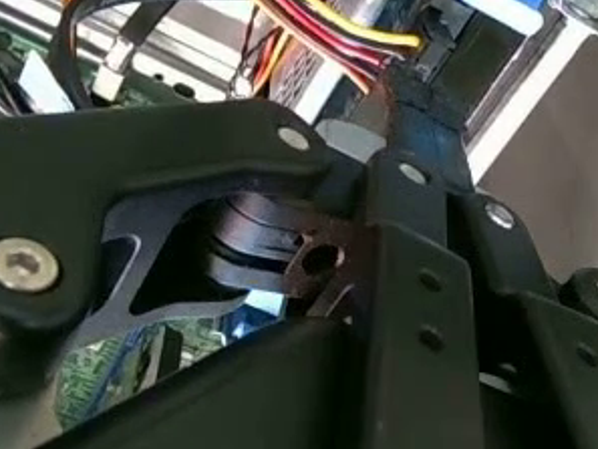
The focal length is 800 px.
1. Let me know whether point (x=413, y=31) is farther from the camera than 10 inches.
Nope
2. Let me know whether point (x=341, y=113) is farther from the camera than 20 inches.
Nope
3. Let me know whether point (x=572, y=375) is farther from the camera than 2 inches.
Yep
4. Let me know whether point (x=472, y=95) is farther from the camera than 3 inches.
Yep
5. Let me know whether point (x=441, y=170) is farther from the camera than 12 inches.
Nope
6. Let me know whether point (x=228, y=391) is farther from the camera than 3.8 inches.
Nope
